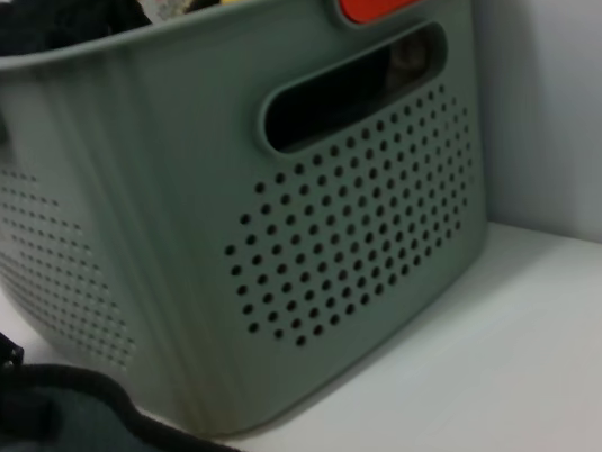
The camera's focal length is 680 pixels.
The estimated depth of the surface at x=404, y=328 from the camera is 408 mm.
The vector from the surface at x=10, y=270 to the surface at x=153, y=291 has a length of 158 mm.
In this photo, of the surface at x=10, y=270 and the surface at x=153, y=291, the more distant one is the surface at x=10, y=270.
In this photo, of the surface at x=321, y=178 and the surface at x=189, y=182, the one closer to the camera is the surface at x=189, y=182.
The surface at x=127, y=276 is at a depth of 305 mm.
The straight-line distance between the surface at x=127, y=276 and the surface at x=92, y=53 is 103 mm.
Measured from the camera, the surface at x=92, y=53 is 244 mm away.
